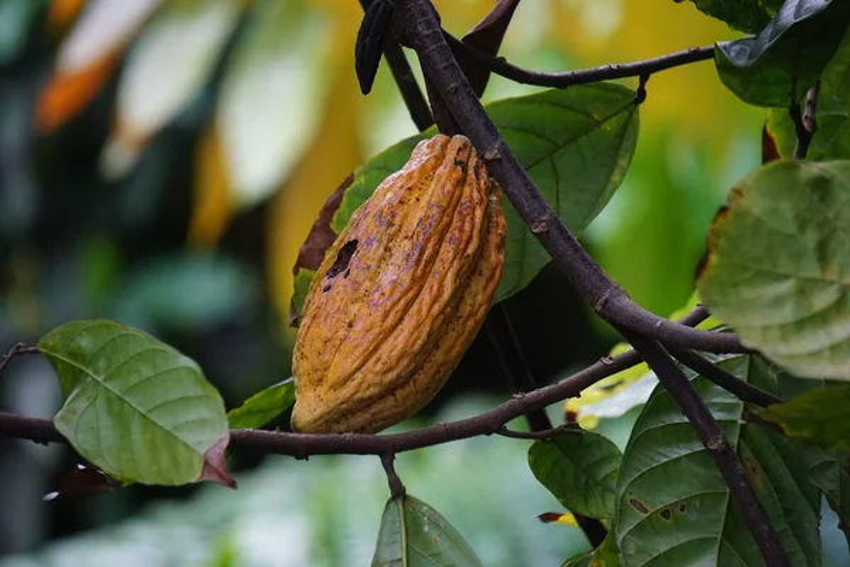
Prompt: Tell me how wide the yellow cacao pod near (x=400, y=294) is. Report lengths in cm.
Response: Roughly 8.3cm

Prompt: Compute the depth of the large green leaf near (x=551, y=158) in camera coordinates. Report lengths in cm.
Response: Roughly 97.5cm

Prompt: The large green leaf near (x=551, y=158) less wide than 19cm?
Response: Yes

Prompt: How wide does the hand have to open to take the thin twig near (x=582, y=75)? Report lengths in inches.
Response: Roughly 0.3in

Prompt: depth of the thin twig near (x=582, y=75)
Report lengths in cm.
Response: Roughly 90.6cm

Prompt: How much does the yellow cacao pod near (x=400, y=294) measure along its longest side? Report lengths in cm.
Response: Roughly 15.8cm

